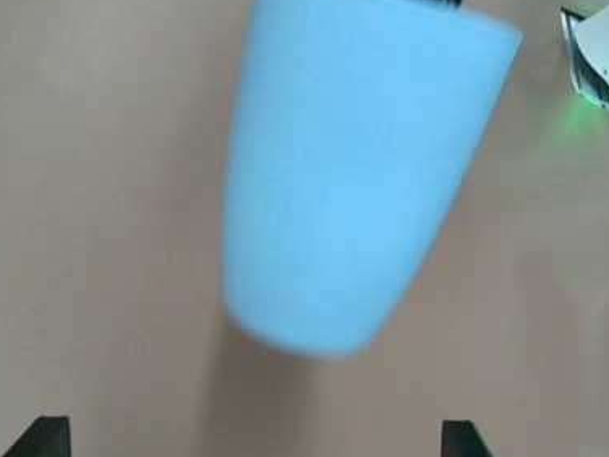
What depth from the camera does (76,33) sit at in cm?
55.1

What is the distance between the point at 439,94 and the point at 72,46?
0.461 m

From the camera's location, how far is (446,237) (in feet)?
2.021

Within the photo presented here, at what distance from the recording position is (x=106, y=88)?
21.06 inches

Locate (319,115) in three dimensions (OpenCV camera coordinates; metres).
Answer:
(0.004, -0.032, 0.174)

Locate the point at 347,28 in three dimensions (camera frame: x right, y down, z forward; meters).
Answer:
(0.011, -0.052, 0.161)

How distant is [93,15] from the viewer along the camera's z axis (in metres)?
0.567

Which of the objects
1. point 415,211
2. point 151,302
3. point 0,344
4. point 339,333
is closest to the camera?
point 415,211

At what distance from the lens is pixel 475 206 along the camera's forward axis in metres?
0.654

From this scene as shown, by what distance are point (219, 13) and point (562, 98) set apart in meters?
0.473

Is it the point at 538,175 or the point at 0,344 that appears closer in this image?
the point at 0,344

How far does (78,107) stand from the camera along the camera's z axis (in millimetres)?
515

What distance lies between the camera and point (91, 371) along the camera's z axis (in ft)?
1.385

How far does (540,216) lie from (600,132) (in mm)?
221

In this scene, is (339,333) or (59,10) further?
(59,10)

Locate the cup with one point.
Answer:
[350,180]

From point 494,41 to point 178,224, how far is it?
370 mm

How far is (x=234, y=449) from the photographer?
437 millimetres
